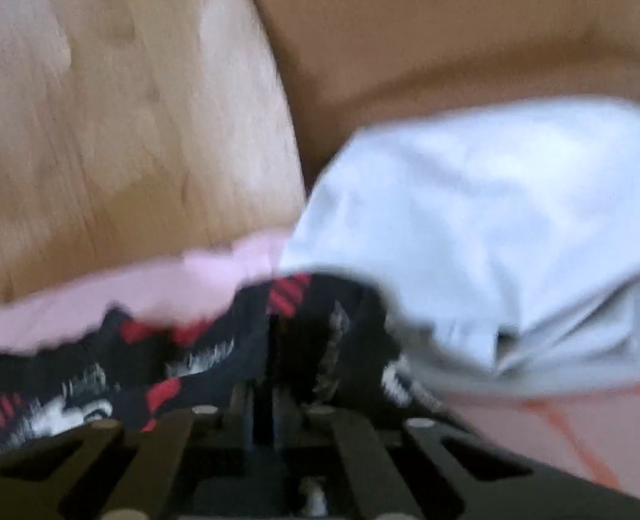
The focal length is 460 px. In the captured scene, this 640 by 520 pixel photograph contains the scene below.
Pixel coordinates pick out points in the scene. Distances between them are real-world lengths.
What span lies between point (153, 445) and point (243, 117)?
24.1cm

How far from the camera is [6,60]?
0.913 ft

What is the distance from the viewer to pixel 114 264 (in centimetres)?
36.8

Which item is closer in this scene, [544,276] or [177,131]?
[544,276]

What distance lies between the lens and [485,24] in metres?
0.224

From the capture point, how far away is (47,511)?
1.99 inches

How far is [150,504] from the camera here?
5.6 cm

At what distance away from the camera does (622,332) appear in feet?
0.397

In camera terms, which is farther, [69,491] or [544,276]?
[544,276]

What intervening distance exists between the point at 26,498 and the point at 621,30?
1.078ft

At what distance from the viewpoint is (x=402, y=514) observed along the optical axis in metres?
0.058

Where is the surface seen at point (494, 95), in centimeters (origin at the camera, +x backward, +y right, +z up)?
(-24.2, 10.3, 9.7)

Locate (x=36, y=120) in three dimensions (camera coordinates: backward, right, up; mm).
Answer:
(-306, -225, 118)

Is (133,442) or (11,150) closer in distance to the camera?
(133,442)

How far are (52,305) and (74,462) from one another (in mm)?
339

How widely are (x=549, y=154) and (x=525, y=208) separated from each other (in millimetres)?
39

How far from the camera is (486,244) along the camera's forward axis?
0.168 m
